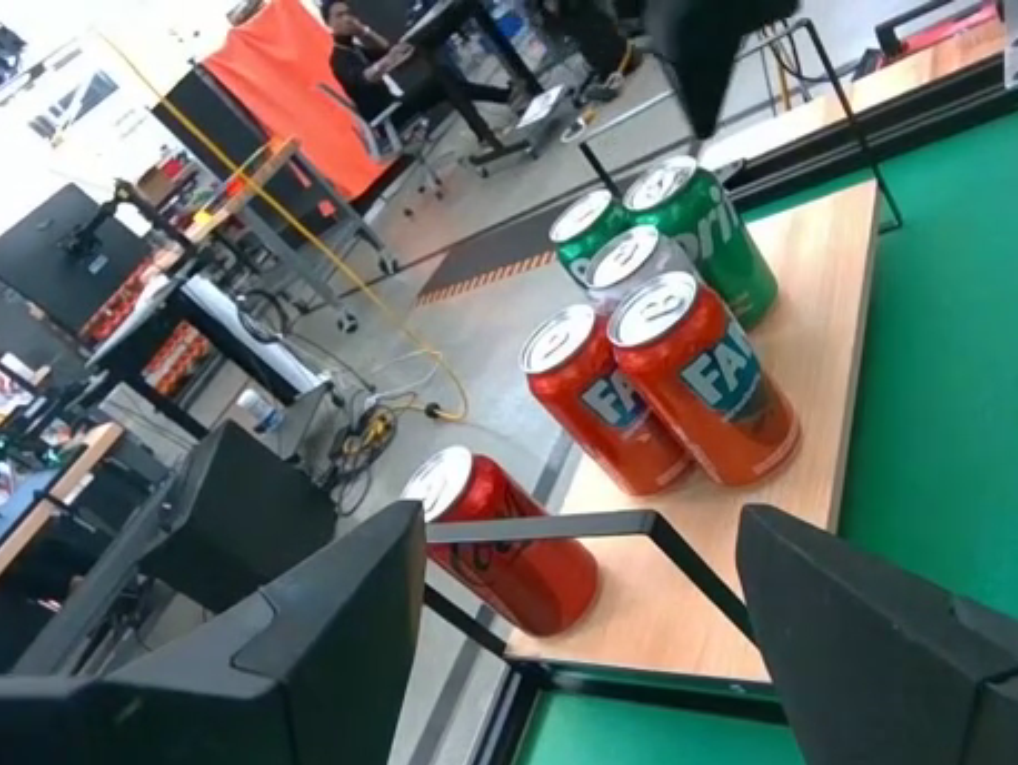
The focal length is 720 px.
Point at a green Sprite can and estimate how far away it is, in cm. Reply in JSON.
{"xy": [676, 199], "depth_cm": 46.4}
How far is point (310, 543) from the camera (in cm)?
262.9
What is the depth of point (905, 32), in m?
1.845
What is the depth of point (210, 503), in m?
2.297
